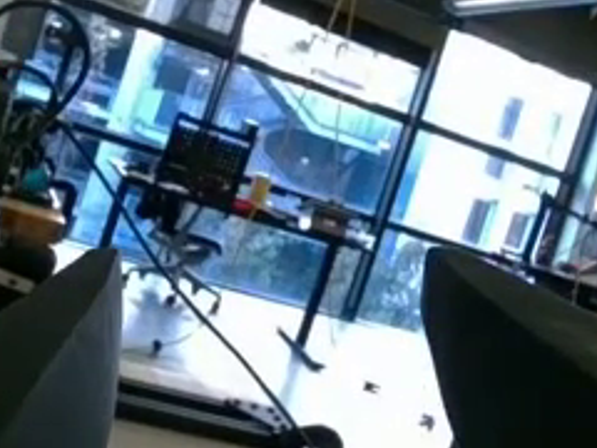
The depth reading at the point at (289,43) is 15.4 feet.
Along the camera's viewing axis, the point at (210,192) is 13.9 feet out.
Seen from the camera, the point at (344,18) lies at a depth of 15.7 feet.
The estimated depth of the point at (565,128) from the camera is 17.6 feet.
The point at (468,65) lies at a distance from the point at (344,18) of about 2.9 feet.
